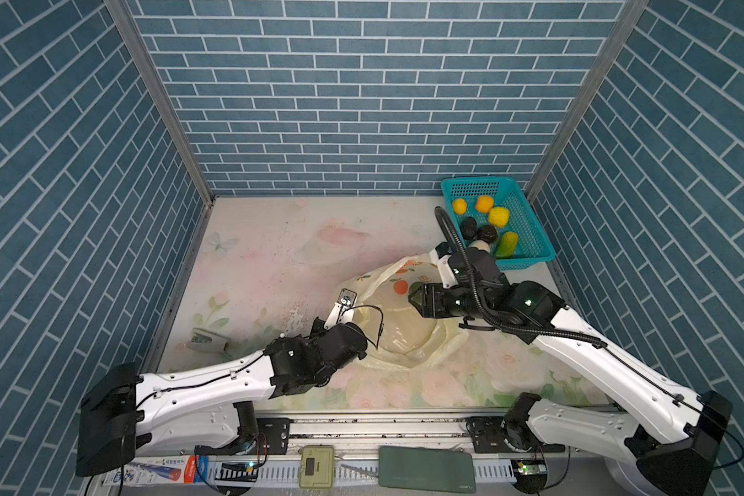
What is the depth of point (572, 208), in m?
1.044
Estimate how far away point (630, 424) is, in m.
0.496
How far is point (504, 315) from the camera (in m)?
0.506
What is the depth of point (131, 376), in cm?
44.2
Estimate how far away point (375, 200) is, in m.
1.245
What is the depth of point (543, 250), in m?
1.001
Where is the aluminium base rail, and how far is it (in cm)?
(355, 437), 76.8 cm
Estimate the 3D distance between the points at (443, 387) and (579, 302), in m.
0.523
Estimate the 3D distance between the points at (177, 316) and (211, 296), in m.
0.101
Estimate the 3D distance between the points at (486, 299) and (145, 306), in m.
0.869
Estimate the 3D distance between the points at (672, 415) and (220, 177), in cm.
125.6
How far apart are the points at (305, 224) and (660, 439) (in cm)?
96.5
